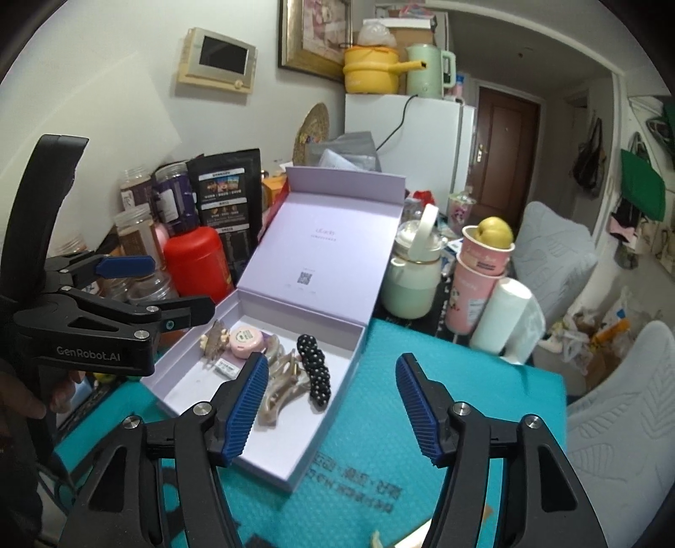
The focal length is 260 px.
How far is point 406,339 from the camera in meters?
0.39

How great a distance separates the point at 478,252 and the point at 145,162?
1.895 feet

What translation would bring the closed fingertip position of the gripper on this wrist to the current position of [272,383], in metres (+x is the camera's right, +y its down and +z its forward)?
(-0.072, 0.076, 0.157)

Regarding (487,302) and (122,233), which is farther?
(487,302)

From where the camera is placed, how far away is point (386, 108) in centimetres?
79.4

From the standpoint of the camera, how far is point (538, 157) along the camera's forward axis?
222.8 cm

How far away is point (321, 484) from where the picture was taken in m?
0.22

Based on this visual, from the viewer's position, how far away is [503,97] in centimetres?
217.1

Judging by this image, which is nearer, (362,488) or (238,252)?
(362,488)

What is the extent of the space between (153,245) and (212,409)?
33.2cm

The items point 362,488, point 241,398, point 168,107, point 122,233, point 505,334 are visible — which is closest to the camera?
point 241,398

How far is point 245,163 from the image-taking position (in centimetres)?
40.1

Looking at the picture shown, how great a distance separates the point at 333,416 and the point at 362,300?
0.16 meters

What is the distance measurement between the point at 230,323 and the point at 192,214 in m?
0.20

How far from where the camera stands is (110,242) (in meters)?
0.32

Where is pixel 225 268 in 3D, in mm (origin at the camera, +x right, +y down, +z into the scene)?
(-176, -31, 400)

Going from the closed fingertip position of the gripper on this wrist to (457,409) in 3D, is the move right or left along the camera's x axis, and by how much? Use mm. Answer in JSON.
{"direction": "right", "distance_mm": 41}

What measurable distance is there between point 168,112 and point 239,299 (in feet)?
1.44

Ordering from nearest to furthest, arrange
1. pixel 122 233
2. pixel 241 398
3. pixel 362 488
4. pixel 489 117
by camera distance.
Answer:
pixel 241 398 < pixel 362 488 < pixel 122 233 < pixel 489 117

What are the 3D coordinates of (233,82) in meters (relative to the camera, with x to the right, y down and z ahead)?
(-0.243, -0.508, 0.460)

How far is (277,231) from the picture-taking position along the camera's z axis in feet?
1.45

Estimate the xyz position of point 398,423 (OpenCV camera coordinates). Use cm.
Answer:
(8.1, 16.5, 28.0)

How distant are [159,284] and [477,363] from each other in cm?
49.1

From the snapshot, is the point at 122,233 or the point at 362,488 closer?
the point at 362,488

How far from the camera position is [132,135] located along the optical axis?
0.973ft

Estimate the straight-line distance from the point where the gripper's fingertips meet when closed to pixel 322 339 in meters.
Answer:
0.26

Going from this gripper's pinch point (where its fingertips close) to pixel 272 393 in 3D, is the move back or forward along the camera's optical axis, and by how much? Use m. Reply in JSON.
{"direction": "forward", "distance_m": 0.148}
